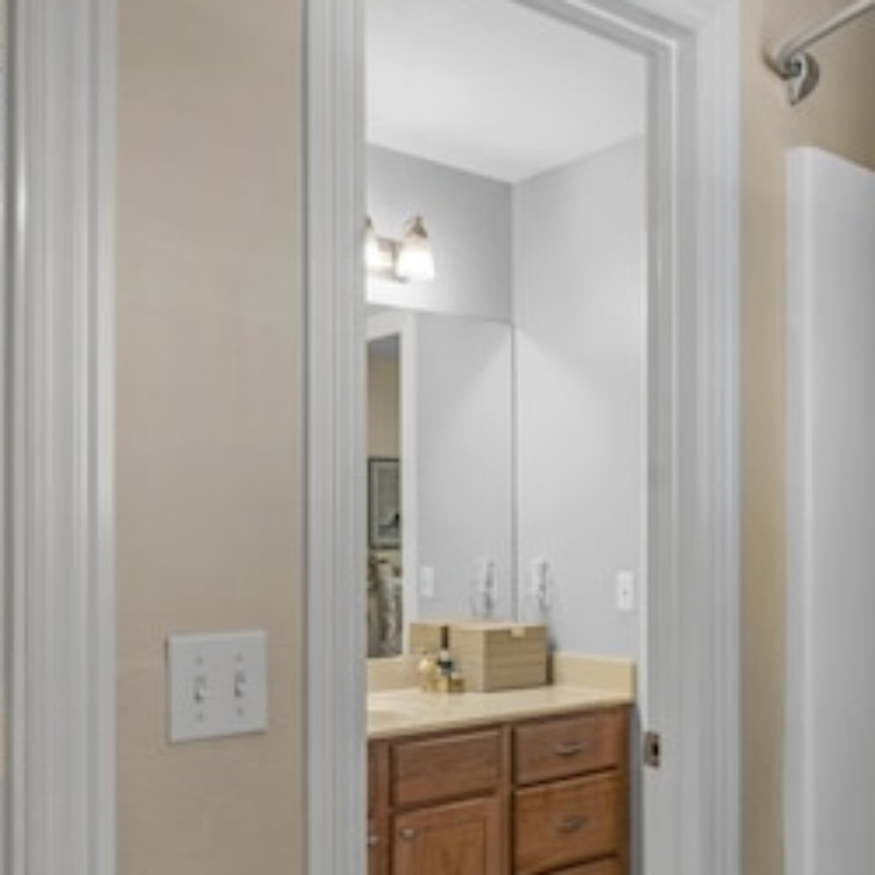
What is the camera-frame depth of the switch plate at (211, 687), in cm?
123.8
